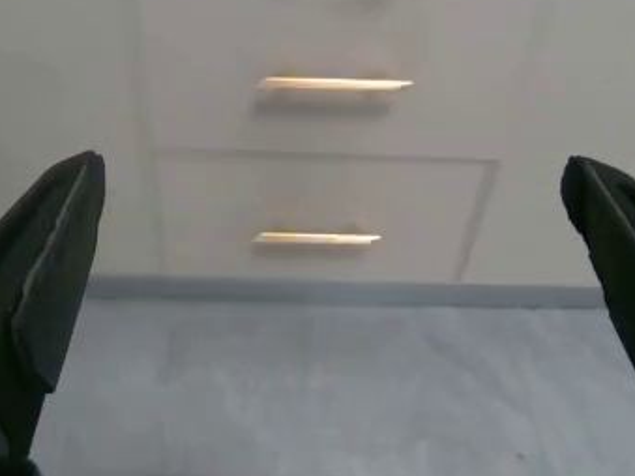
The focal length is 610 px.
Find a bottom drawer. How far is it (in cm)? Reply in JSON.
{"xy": [235, 195], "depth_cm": 76.2}
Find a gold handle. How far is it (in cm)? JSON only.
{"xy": [268, 237], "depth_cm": 80.5}
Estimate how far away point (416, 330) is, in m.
0.859
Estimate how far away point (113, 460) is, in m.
0.708
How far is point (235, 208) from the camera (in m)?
0.777
